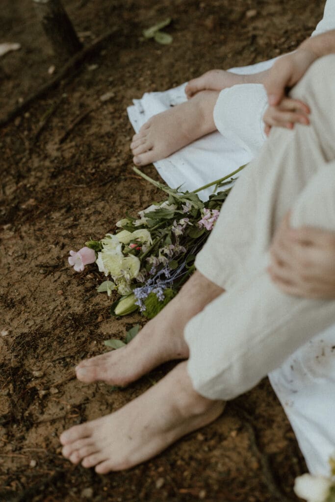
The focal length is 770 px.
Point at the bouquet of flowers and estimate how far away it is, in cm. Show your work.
Position in the image: (154, 248)
Opposite edges: (98, 290), (243, 165)
Size in the image = sqrt((243 - 98)**2 + (290 - 165)**2) = 191 px
Actual size ~ 30.0 cm
Depth = focal length * actual size / size in the image = 770 * 30.0 / 191 = 120.9 cm
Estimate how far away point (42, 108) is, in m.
1.674
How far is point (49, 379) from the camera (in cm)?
114.9
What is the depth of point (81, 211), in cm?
139.5
